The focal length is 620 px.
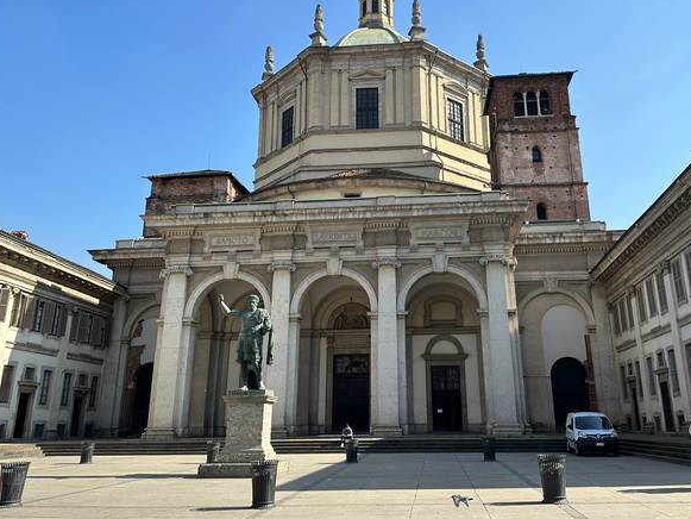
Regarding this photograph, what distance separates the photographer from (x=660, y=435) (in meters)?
25.0

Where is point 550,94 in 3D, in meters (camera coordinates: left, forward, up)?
(-14.11, 41.87, 11.37)

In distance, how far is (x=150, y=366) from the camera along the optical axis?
119ft

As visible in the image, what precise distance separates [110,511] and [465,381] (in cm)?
2342

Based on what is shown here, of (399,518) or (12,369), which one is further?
(12,369)

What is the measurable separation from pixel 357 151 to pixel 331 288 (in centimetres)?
921

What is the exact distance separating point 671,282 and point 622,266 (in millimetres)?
4810

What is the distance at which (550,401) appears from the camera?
3081 cm

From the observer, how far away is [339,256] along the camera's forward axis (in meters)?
28.4

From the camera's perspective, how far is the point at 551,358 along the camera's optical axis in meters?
31.5

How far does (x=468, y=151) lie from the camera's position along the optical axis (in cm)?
3806

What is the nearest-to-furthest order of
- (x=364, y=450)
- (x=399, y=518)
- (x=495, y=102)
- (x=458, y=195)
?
(x=399, y=518) → (x=364, y=450) → (x=458, y=195) → (x=495, y=102)

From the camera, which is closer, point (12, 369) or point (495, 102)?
point (12, 369)

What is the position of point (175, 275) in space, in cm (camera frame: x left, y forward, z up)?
(783, 2939, -73)

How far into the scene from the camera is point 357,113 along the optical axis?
37.7 metres

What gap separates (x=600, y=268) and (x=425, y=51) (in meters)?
16.8

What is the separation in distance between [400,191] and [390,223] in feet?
14.9

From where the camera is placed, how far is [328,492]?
12154mm

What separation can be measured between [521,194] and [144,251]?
23.4 meters

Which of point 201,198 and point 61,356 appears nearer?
point 61,356

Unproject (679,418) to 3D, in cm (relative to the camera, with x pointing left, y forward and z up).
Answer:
(-1316, 2390, -626)

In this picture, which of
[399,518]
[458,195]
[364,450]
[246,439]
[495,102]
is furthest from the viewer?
[495,102]

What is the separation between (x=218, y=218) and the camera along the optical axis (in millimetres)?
29307
